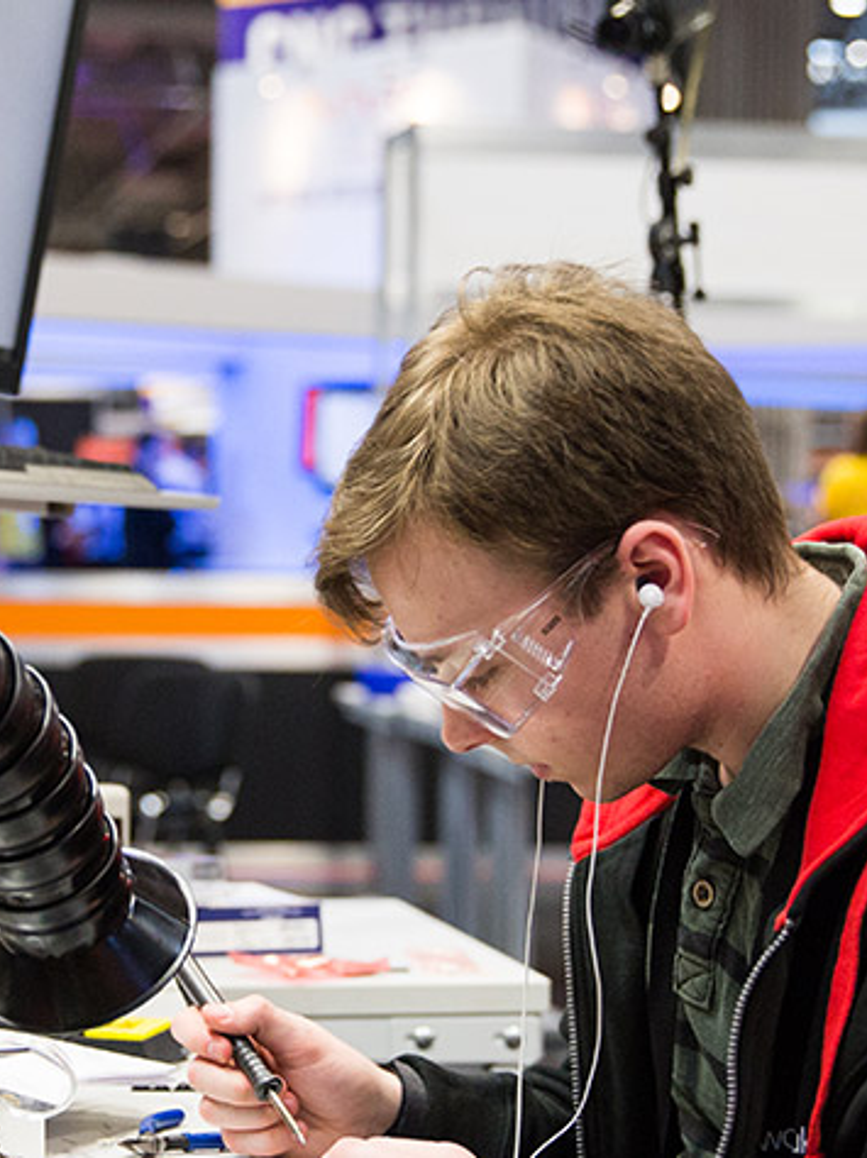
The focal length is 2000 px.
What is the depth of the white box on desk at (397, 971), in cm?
191.1
